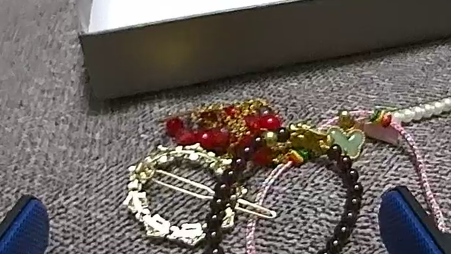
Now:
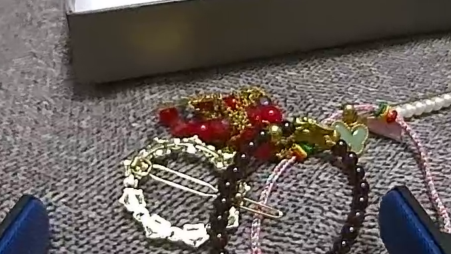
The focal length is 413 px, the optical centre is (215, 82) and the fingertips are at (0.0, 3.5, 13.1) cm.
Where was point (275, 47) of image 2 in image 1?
[280, 59]
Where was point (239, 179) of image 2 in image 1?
[235, 182]
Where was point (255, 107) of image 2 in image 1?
[254, 116]
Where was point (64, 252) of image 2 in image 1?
[72, 250]
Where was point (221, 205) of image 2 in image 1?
[216, 206]
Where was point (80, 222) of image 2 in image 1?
[88, 222]
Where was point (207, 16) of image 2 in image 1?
[214, 32]
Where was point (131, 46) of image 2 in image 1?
[141, 63]
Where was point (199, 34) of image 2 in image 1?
[205, 49]
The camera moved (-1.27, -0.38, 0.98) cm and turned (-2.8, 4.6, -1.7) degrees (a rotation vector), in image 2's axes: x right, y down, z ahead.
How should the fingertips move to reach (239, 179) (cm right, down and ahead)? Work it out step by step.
Match in image 1: (235, 182)
Lens distortion: small
Without the rotation = (235, 182) rotated by (2.8, -4.6, 1.7) degrees = (199, 161)
Disparity in x = 199 - 239 = -40 px
Pixels from centre = 199 - 215 = -16 px
Depth = (focal length × move right - pixels from centre × move ahead) / disparity = (413 × (-1.27) - (-16) × 0.98) / (-40) = (-524.51 - (-15.68)) / (-40) = -508.83 / (-40) = 12.7 cm
Right of the camera = (x - centre x) × depth / focal length = (239 - 215) × 12.7 / 413 = 0.7 cm
Down from the camera = (y - centre y) × depth / focal length = (179 - 82) × 12.7 / 413 = 3.0 cm
From the fingertips = (right, down, depth) - fingertips = (0.7, 3.0, 12.7) - (0.0, 3.5, 13.1) = (0.7, -0.5, -0.4) cm
Would closing now pinch that exact spot? yes
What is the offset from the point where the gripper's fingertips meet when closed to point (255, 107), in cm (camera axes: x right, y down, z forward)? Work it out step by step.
Match in image 1: (254, 116)
Lens distortion: small
Without the rotation = (254, 116) rotated by (2.8, -4.6, 1.7) degrees = (220, 96)
Disparity in x = 220 - 255 = -35 px
Pixels from centre = 220 - 215 = 5 px
Depth = (focal length × move right - pixels from centre × move ahead) / disparity = (413 × (-1.27) - 5 × 0.98) / (-35) = (-524.51 - 4.9) / (-35) = -529.41 / (-35) = 15.1 cm
Right of the camera = (x - centre x) × depth / focal length = (255 - 215) × 15.1 / 413 = 1.5 cm
Down from the camera = (y - centre y) × depth / focal length = (107 - 82) × 15.1 / 413 = 0.9 cm
From the fingertips = (right, down, depth) - fingertips = (1.5, 0.9, 15.1) - (0.0, 3.5, 13.1) = (1.5, -2.6, 2.0) cm
Would closing now pinch that exact spot? no
